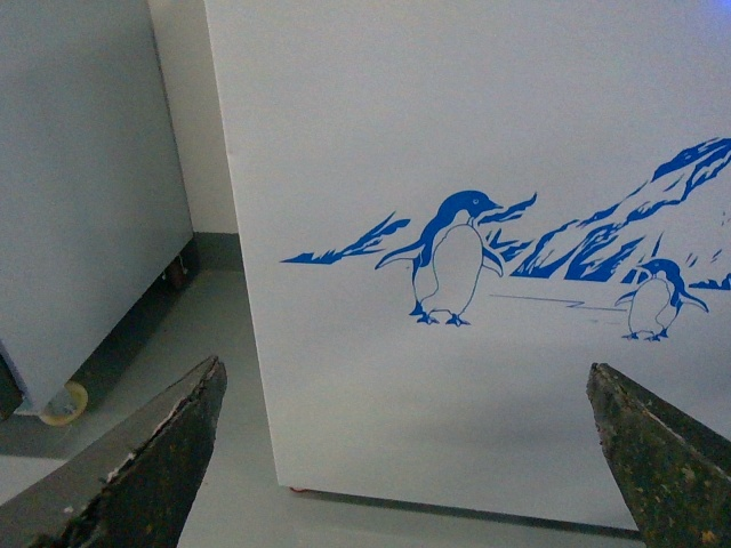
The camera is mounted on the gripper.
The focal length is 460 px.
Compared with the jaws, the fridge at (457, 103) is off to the right.
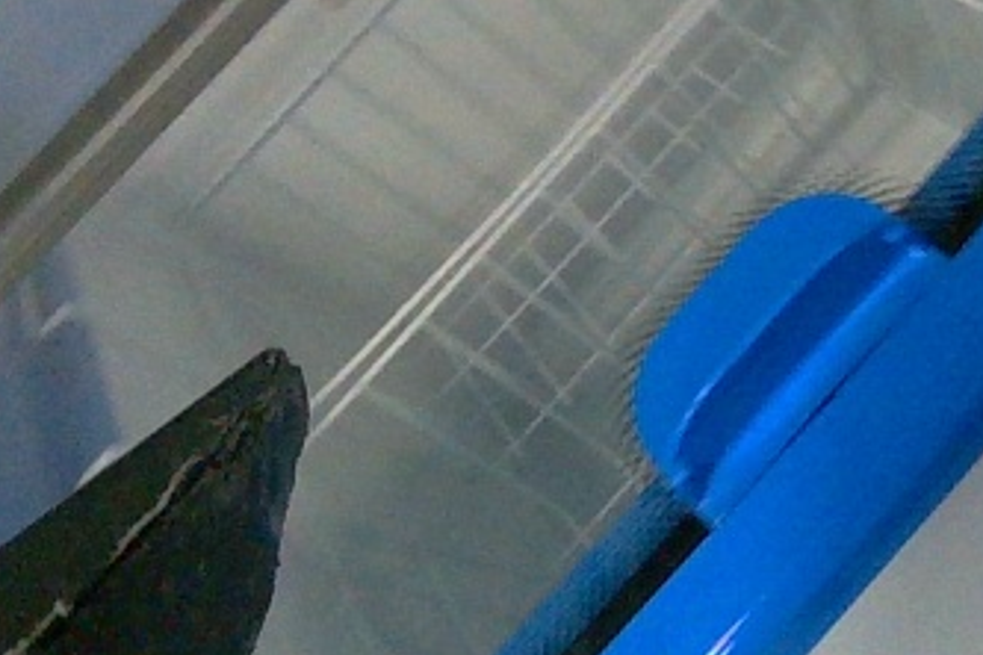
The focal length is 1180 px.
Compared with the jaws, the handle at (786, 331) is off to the right.
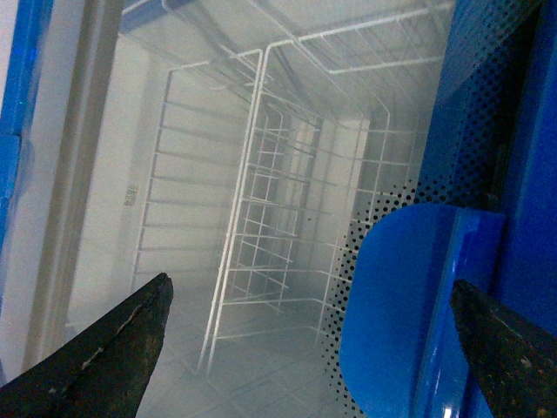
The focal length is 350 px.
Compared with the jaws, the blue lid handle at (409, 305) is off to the right.
